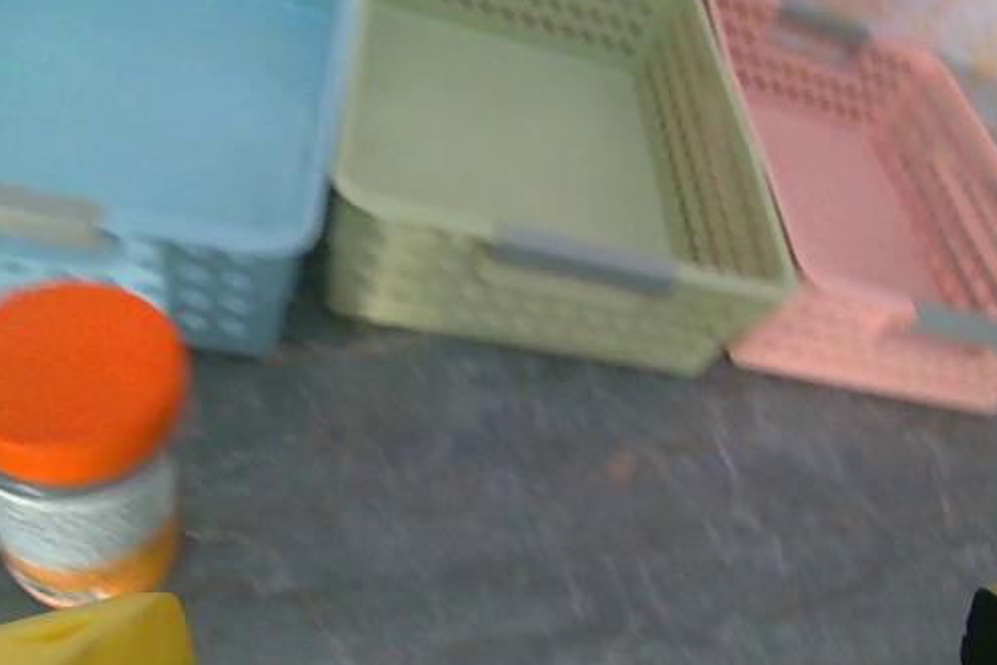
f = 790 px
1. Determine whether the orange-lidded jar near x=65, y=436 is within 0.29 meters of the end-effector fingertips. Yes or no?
Yes.
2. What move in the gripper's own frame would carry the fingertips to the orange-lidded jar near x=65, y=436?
Left: 0.118 meters; down: 0.029 meters; forward: 0.083 meters.
